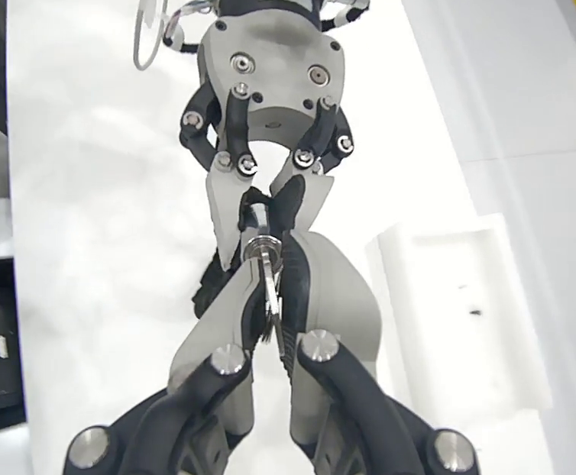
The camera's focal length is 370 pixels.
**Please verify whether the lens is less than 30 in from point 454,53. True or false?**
false

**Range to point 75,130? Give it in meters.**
0.455 m.

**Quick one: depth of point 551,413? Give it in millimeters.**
Estimated at 1121 mm.

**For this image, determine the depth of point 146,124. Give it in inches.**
Estimated at 18.7 in.

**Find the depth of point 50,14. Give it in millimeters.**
491 mm from the camera.

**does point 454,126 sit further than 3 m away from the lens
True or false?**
false

